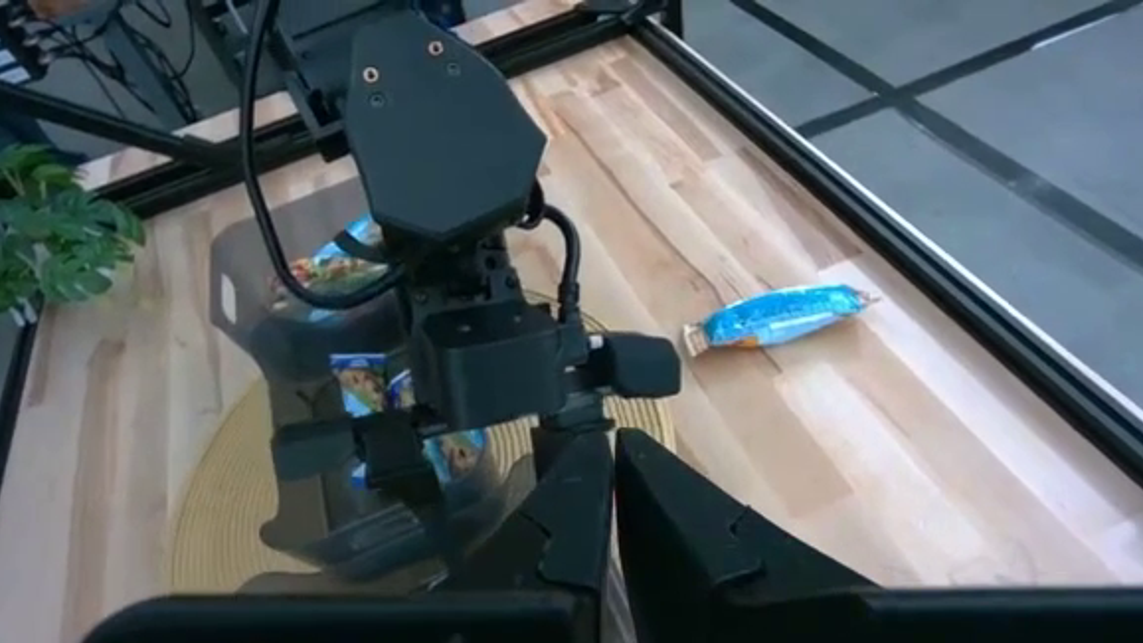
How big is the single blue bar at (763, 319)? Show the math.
Actual size ~ 14.0 cm
Edges: (682, 336), (876, 297)
Size in the image = sqrt((876 - 682)**2 + (336 - 297)**2) = 198 px
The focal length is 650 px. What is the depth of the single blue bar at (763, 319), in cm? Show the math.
Distance from the camera = focal length * actual size / size in the image = 650 * 14.0 / 198 = 46.0 cm
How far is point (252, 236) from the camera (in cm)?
55.6
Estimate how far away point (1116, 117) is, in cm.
176.3
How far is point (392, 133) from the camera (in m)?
0.210
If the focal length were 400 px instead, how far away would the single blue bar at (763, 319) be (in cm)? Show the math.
Distance from the camera = focal length * actual size / size in the image = 400 * 14.0 / 198 = 28.3 cm
